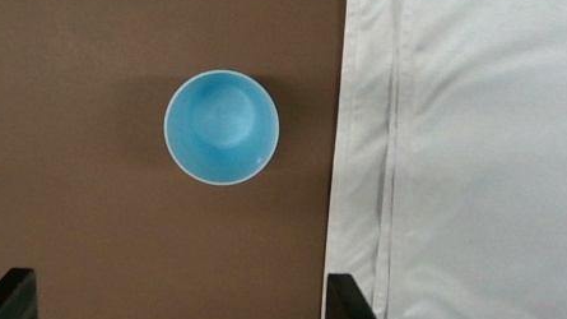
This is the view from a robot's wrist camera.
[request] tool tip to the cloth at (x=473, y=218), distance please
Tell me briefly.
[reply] Around 33.2 cm, I'd say.
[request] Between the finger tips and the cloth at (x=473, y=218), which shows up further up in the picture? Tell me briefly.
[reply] In the picture, the cloth at (x=473, y=218) appears further up.
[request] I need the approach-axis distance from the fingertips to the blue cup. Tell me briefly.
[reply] That'd be 24.6 cm.
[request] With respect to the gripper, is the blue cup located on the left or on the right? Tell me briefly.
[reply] Right, as far as I can tell.
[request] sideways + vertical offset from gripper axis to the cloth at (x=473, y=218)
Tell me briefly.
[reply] You'd move 22.5 cm to the right and 5.0 cm down.
